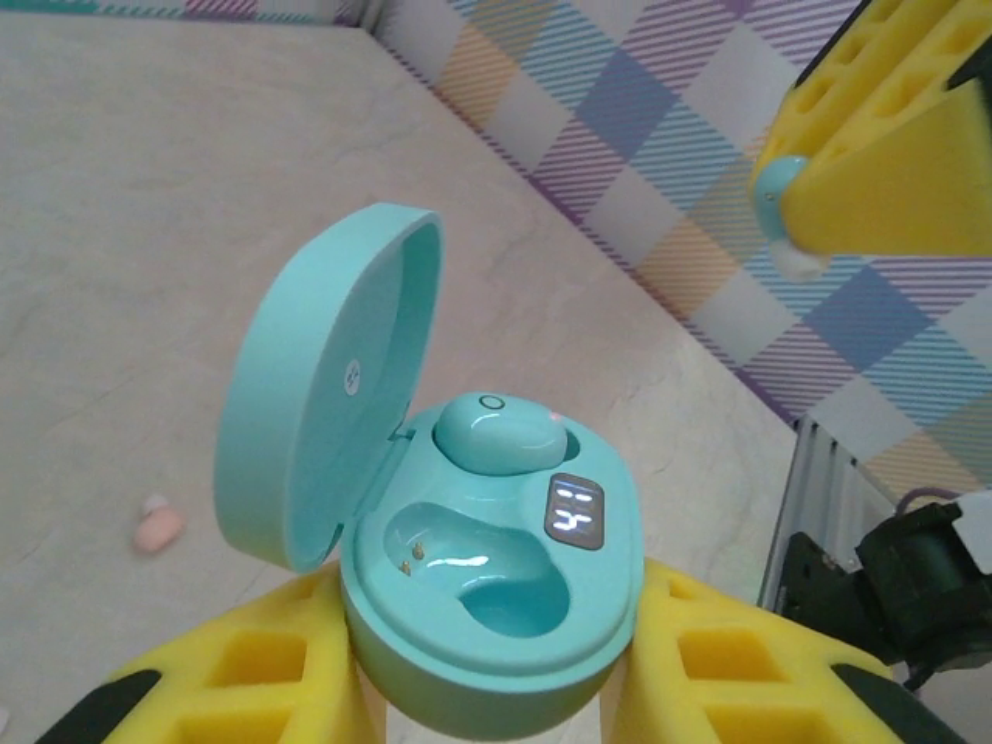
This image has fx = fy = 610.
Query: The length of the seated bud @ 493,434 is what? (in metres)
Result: 0.021 m end to end.
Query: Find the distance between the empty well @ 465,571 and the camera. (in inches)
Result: The depth is 3.1 in.
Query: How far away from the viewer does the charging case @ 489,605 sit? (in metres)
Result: 0.078 m.
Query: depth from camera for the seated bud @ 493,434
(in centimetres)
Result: Depth: 9.3 cm.
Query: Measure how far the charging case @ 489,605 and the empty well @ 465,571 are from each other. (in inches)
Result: 0.2 in or so.
